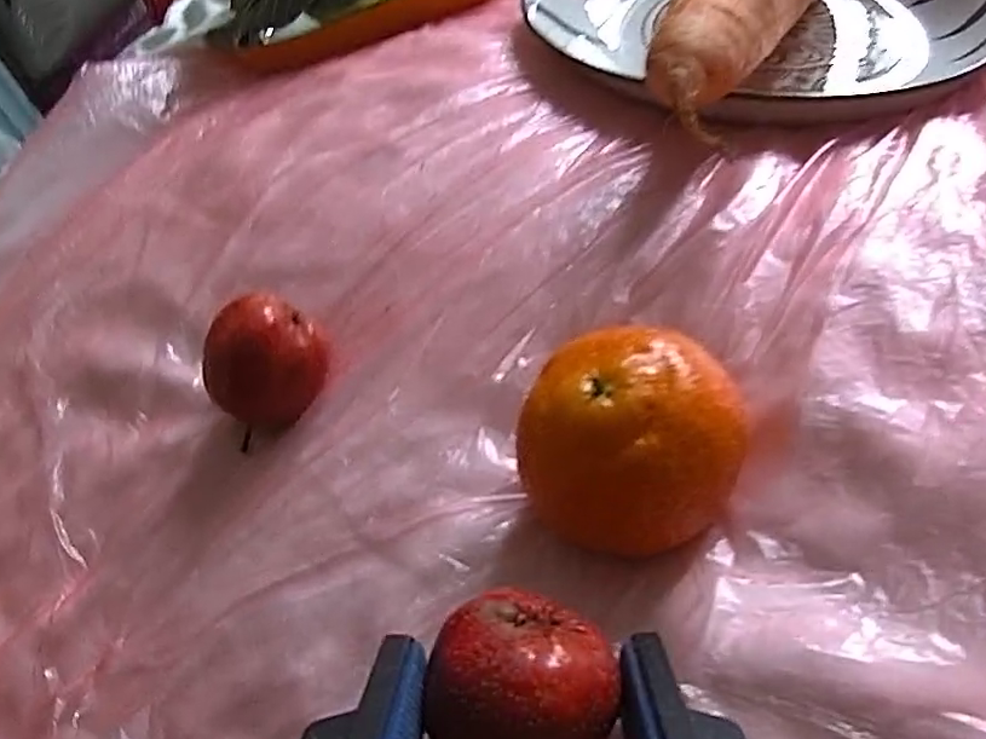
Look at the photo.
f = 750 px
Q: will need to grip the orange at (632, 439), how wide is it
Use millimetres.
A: 42
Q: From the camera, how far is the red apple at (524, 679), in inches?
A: 4.2
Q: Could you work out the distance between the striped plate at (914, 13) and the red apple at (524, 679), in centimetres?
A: 28.8
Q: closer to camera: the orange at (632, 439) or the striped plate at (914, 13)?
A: orange
